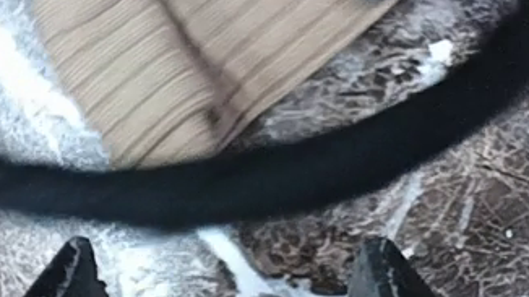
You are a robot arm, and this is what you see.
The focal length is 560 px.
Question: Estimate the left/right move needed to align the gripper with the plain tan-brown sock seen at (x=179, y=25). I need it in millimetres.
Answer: left by 13 mm

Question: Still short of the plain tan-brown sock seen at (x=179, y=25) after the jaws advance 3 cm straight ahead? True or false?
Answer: true

